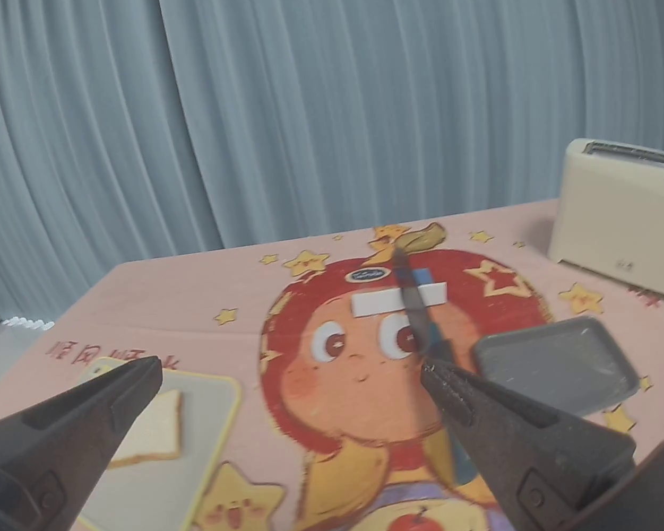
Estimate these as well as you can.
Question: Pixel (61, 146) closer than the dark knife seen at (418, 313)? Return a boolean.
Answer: False

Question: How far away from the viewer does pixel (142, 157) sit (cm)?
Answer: 90.8 centimetres from the camera.

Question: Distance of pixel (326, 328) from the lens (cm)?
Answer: Roughly 34.3 centimetres from the viewpoint.

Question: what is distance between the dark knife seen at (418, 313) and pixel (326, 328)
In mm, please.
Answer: 115 millimetres or so.

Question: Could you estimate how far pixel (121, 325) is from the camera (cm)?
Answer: Roughly 38.5 centimetres from the viewpoint.

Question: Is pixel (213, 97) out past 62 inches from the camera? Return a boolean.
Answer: False

